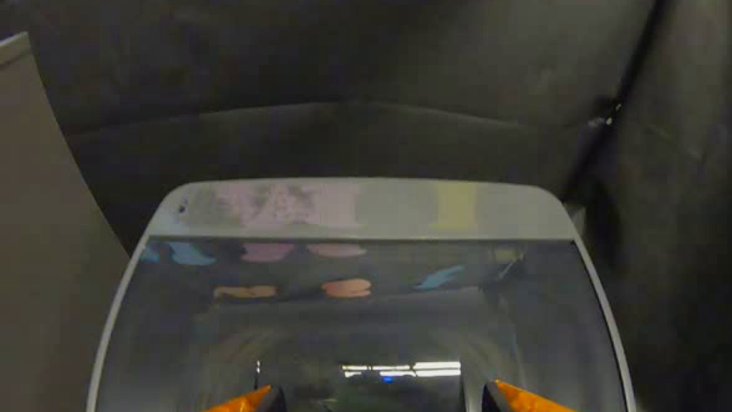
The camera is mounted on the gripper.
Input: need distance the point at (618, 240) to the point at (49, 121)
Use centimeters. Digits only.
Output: 98.6
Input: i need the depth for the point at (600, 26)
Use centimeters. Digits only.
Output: 61.4
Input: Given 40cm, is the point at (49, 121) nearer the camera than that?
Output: Yes.
